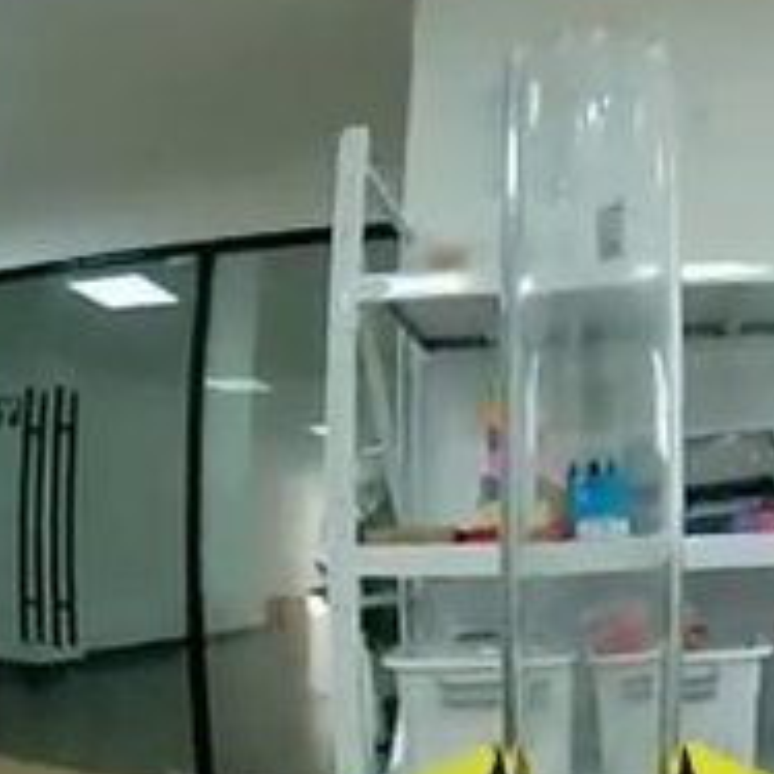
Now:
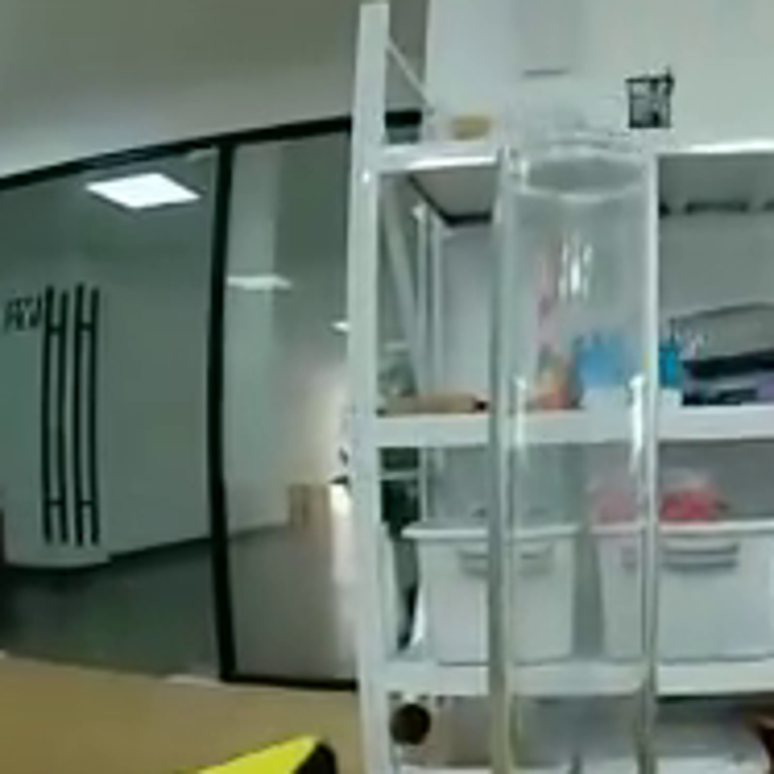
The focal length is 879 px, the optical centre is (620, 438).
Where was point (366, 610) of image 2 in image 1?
[345, 721]
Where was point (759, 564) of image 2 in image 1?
[738, 692]
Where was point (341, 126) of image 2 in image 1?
[320, 240]
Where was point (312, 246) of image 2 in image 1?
[290, 356]
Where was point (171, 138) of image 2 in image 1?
[151, 243]
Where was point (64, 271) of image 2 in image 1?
[44, 371]
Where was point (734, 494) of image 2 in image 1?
[712, 619]
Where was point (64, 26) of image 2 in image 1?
[47, 125]
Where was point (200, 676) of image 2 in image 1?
out of view
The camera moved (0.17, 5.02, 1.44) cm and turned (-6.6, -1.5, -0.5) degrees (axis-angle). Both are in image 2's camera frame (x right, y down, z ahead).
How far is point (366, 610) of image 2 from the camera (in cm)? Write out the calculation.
Match in image 1: (345, 721)
Lens distortion: too large to triangulate
Depth by eye ≈ 142.5 cm
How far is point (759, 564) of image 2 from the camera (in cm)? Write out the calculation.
Match in image 1: (738, 692)
Lens distortion: too large to triangulate
Depth by eye ≈ 137.1 cm
